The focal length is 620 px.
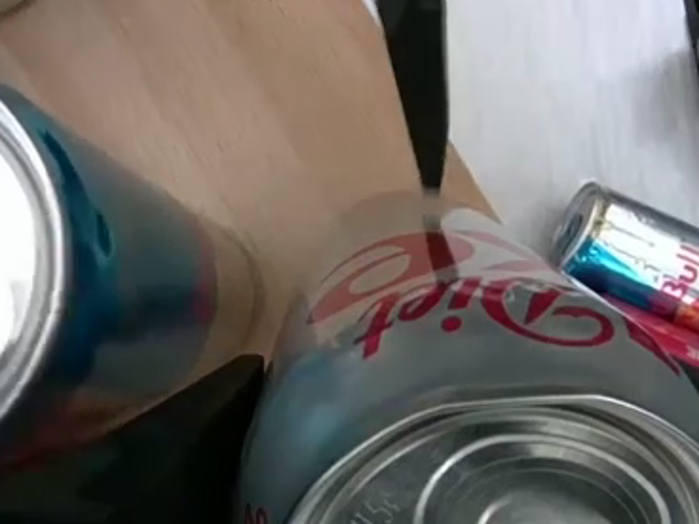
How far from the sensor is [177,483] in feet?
0.24

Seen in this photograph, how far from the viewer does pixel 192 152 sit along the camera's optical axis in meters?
0.20

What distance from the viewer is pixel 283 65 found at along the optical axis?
0.20 metres

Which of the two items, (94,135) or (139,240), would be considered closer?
(139,240)

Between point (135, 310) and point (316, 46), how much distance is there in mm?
139

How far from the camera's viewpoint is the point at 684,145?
348mm

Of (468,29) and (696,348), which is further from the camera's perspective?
(468,29)

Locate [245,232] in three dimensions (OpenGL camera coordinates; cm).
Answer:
(-3.3, 0.9, -20.1)

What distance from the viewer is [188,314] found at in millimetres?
124

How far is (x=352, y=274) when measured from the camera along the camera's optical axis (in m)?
0.10

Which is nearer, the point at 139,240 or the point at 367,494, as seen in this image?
the point at 367,494

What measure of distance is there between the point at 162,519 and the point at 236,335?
112mm

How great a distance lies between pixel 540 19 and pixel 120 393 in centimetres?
33.7

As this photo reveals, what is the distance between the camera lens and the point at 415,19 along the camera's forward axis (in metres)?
0.11

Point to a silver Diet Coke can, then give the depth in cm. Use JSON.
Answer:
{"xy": [494, 458], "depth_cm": 6.3}

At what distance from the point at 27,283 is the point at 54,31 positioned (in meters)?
0.17

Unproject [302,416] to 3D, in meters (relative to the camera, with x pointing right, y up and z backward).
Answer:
(-0.005, -0.018, -0.071)

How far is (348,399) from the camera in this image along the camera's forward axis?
67 millimetres
